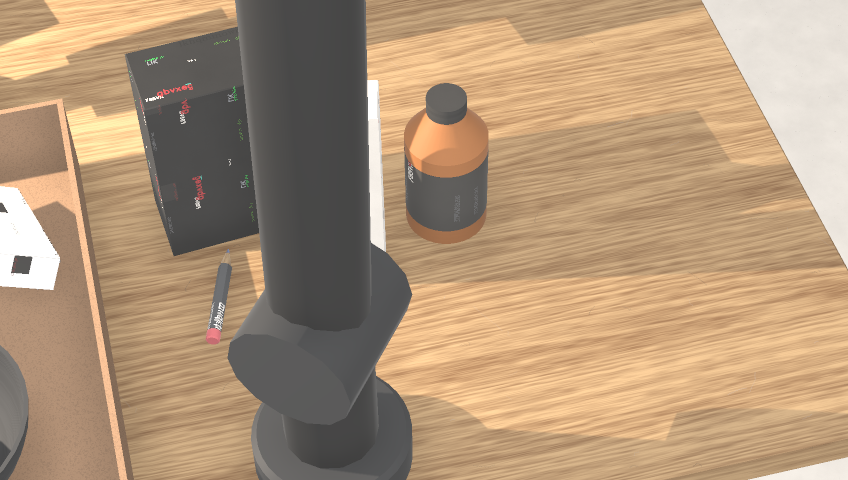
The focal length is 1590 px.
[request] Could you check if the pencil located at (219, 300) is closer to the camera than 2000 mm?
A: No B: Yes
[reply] B
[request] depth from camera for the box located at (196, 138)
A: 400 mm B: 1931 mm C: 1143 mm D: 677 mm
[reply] C
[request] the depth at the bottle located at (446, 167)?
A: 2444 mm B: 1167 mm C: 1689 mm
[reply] B
